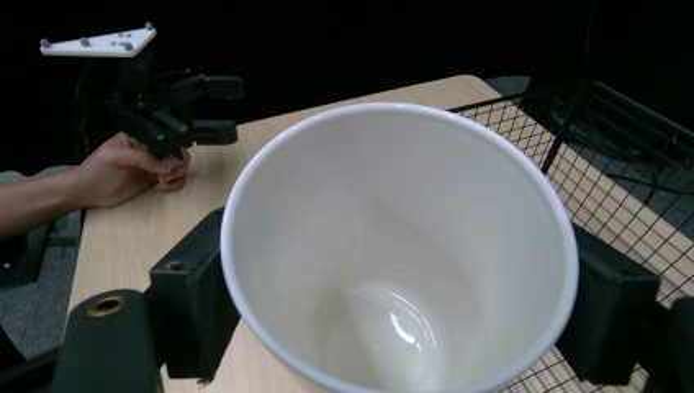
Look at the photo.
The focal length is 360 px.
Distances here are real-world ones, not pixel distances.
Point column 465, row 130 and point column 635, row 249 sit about 39.2 centimetres from each other.
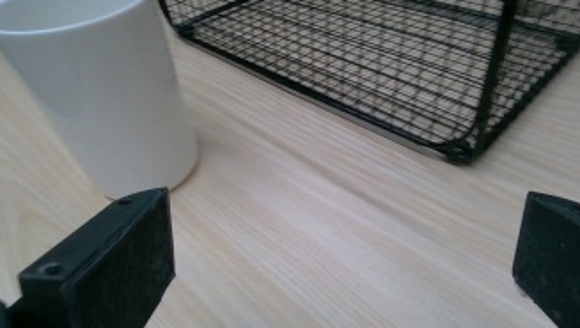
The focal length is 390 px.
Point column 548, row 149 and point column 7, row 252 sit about 31.2 centimetres from each other.
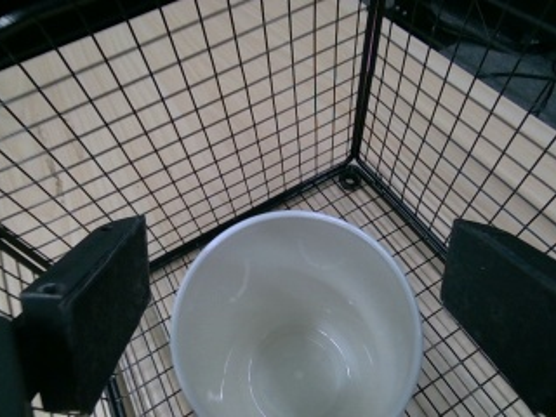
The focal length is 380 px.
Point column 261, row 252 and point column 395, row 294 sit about 4.9 centimetres from each other.
